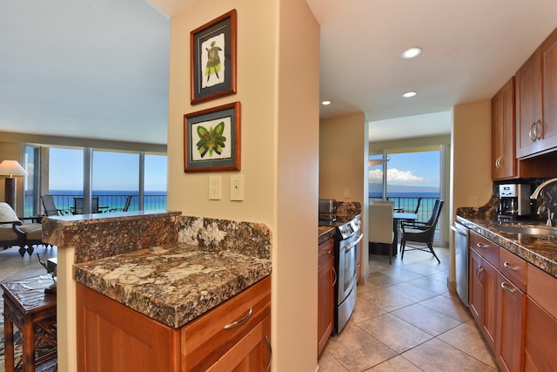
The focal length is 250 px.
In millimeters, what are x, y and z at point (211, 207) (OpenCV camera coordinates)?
(-347, 112, 1267)

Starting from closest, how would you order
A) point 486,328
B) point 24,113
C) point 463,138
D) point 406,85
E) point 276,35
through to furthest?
point 276,35, point 486,328, point 406,85, point 463,138, point 24,113

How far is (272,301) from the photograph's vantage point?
1069 millimetres

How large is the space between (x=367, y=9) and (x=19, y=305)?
2.45 meters

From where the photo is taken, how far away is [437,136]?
5.11 m

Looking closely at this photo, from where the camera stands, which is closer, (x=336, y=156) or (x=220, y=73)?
(x=220, y=73)

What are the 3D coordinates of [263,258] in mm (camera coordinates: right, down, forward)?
(-66, 315, 1076)

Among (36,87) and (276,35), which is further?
(36,87)

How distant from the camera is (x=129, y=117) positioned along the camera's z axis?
3943 mm

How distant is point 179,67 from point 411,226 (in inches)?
190

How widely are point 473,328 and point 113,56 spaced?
12.6 ft

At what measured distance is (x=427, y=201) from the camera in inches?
233

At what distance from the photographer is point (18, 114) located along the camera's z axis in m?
3.80

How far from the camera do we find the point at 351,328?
7.01 ft

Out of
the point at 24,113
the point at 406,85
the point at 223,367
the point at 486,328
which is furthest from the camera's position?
the point at 24,113

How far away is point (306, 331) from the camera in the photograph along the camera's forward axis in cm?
138

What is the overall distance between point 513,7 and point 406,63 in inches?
26.2

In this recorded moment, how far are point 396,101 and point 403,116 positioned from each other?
0.63 metres

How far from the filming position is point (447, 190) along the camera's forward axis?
4.95m

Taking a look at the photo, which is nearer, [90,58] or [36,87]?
[90,58]

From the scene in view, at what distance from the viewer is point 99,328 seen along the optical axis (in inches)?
34.6

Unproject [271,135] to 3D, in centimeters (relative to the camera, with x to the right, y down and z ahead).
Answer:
(-3, -22, 107)

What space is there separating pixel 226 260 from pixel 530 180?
305 cm
